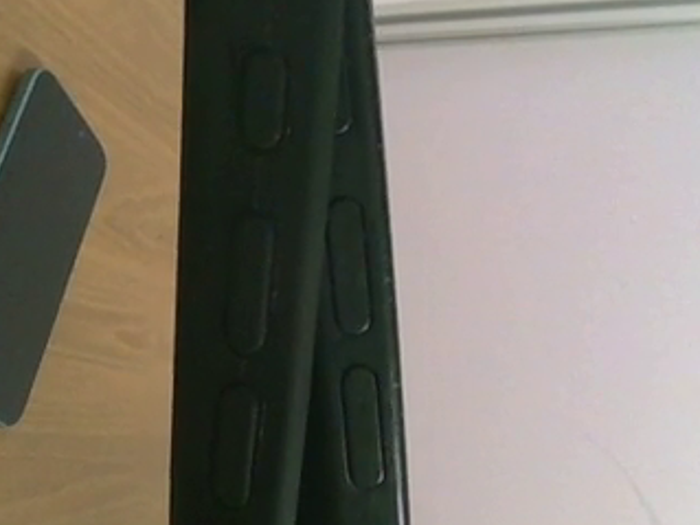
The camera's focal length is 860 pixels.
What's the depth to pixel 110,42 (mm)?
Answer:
441
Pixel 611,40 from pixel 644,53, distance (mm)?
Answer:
29
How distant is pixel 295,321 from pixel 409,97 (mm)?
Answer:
770
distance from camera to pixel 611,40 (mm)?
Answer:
793
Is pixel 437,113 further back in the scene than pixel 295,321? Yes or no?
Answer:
Yes
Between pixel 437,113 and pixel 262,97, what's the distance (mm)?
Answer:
760
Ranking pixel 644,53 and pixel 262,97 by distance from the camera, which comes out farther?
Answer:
pixel 644,53
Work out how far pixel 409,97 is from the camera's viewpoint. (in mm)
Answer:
822
